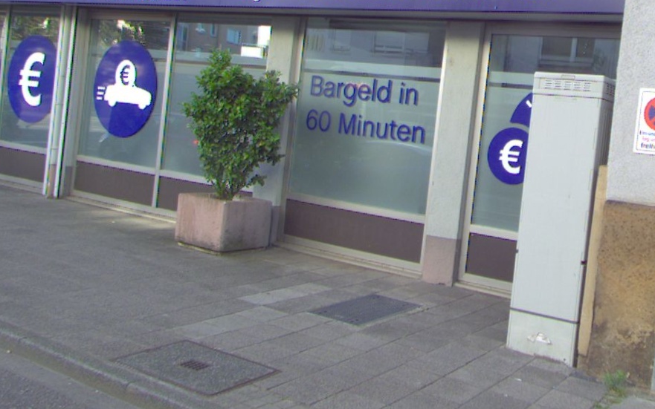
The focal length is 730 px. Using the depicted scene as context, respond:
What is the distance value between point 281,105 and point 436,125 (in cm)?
170

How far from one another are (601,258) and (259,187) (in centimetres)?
452

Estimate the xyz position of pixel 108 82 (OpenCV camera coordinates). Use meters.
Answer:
(-2.76, -1.54, 10.11)

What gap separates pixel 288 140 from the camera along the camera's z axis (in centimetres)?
819

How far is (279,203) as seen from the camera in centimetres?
822

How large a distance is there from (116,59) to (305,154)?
126 inches

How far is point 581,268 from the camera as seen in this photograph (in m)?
4.67

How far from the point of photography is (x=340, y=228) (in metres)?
7.73

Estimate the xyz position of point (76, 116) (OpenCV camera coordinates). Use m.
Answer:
(-3.23, -1.14, 10.45)

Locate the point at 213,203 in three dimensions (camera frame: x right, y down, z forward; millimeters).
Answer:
(-1071, -13, 7515)

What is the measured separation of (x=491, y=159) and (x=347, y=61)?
8.99 feet

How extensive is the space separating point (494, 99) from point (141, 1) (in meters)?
4.34

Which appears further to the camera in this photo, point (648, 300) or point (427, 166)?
point (427, 166)

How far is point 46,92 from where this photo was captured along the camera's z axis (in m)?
10.9

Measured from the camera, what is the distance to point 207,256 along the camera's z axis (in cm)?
752

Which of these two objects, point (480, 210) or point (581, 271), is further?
point (480, 210)

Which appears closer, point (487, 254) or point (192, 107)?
point (487, 254)

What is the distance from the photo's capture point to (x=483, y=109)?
6.67 metres

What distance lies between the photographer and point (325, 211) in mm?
7896

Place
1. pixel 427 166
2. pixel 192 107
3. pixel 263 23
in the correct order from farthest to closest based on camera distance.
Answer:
pixel 263 23
pixel 192 107
pixel 427 166

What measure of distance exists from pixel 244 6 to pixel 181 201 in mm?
2554

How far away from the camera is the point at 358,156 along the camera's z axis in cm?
769

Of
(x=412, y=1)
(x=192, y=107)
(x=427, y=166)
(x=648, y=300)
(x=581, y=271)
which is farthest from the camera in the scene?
(x=192, y=107)
